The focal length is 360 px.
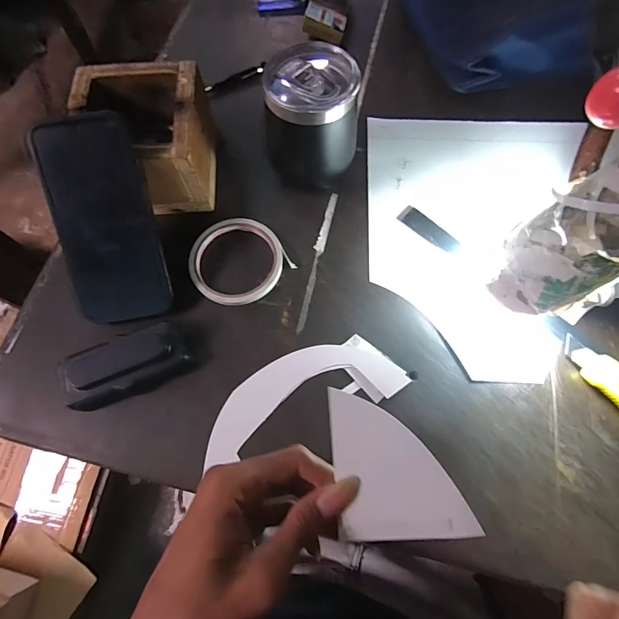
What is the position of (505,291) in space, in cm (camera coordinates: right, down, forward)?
(15.8, -1.4, 29.2)

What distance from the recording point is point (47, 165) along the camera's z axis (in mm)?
301

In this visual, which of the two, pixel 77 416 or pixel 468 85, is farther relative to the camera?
pixel 468 85

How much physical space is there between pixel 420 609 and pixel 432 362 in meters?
0.283

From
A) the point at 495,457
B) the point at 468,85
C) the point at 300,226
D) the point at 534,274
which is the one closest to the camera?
the point at 534,274

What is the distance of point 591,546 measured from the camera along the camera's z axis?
0.276m

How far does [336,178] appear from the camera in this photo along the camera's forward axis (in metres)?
0.371

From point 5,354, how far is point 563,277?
46.7 centimetres

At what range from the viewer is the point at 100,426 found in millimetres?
315

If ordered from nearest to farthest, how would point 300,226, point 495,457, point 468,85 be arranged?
point 495,457, point 300,226, point 468,85

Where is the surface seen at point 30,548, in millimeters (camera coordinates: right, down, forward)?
(-652, 558, 842)

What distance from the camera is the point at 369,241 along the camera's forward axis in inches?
14.54

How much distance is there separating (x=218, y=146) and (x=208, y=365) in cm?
25.7

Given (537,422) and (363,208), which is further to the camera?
(363,208)

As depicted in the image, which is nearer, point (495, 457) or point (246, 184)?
point (495, 457)

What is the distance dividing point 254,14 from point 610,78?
47.4 centimetres

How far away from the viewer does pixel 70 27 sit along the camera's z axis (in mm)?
1208

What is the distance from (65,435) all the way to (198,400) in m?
0.118

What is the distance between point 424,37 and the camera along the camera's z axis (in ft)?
1.507

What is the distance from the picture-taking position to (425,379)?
1.051 ft

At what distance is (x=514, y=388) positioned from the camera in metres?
0.318

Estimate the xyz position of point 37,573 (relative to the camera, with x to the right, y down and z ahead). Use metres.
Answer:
(-0.630, 0.610, 0.834)

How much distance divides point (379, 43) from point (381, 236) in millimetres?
288
